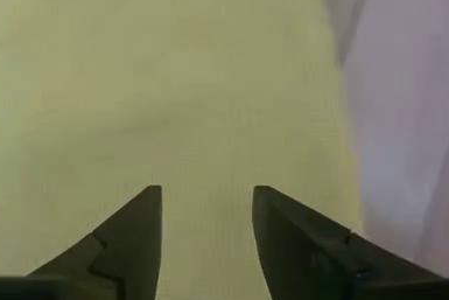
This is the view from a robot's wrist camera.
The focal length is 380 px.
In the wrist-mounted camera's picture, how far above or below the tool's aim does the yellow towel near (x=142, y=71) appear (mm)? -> Up 26 millimetres
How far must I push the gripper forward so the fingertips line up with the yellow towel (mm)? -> 56 millimetres
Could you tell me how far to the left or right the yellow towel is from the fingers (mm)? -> Left 22 millimetres
